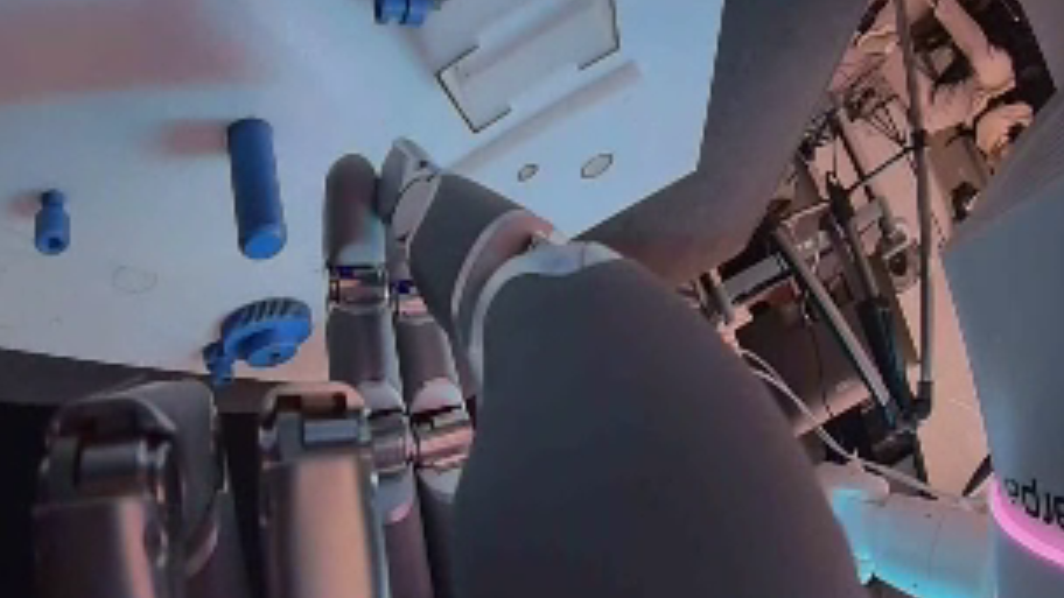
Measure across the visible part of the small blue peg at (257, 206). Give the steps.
Real size: about 4.1 cm
Opposite edges: (246, 119), (265, 261)
Size in the image = sqrt((265 - 246)^2 + (261 - 119)^2) = 143 px
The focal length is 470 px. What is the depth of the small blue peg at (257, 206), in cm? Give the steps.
Distance from the camera = focal length * real size / size in the image = 470 * 4.1 / 143 = 13.5 cm
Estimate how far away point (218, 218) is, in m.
0.169
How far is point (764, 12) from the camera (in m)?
0.211
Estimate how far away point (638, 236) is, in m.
0.436
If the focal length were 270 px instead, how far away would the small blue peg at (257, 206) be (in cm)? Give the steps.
Distance from the camera = focal length * real size / size in the image = 270 * 4.1 / 143 = 7.7 cm
